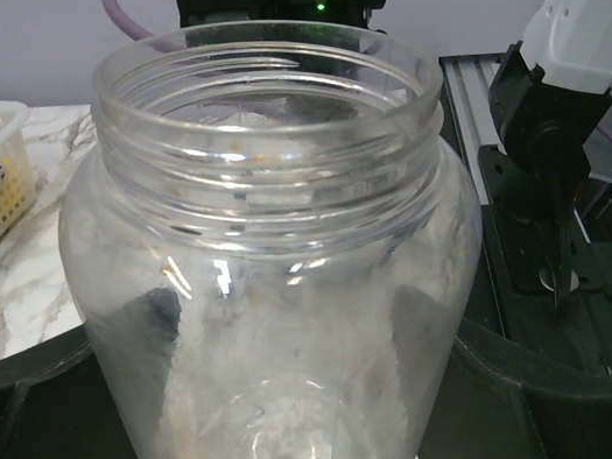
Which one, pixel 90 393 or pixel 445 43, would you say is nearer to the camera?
pixel 90 393

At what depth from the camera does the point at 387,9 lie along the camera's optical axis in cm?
60.7

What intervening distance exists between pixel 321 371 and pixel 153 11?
2.264 feet

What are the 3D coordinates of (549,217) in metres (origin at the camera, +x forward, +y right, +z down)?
(0.407, 0.218, -0.011)

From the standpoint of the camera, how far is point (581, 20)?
28.6 centimetres

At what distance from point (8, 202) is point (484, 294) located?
1.602 feet

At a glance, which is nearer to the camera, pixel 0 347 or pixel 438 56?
pixel 0 347

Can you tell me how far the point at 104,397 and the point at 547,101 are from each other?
33.9 centimetres

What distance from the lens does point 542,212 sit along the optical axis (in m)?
0.406

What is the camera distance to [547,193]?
0.384 m

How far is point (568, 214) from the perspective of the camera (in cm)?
38.8

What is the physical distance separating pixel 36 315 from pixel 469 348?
43.1 centimetres

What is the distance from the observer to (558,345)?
34.3cm

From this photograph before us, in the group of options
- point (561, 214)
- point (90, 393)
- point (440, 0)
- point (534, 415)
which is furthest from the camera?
point (440, 0)

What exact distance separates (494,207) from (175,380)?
1.426 feet

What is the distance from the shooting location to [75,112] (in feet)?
2.231

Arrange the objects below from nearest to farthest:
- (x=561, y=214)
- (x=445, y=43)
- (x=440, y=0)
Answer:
1. (x=561, y=214)
2. (x=440, y=0)
3. (x=445, y=43)

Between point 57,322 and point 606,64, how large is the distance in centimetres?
47.6

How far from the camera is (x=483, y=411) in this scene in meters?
0.077

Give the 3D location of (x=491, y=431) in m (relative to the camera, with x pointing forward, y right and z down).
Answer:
(0.073, 0.030, 0.033)

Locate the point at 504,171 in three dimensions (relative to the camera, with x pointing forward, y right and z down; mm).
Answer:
(468, 203, -59)

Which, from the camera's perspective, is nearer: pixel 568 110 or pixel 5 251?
pixel 568 110

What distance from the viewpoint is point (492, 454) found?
7.3 cm
